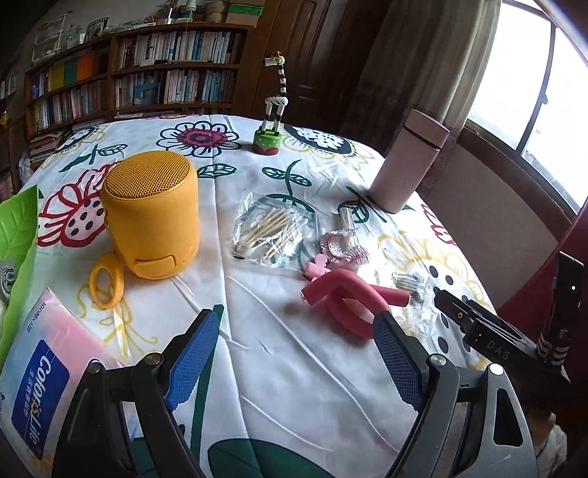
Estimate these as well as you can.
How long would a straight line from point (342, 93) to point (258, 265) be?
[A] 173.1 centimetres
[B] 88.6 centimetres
A

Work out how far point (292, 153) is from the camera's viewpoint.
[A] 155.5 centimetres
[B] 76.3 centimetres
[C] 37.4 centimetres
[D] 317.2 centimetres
C

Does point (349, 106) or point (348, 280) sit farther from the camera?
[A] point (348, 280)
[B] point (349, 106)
B

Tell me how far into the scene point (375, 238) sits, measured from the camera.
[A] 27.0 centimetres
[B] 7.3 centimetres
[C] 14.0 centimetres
A

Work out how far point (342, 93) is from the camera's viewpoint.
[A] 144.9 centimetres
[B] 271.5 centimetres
A

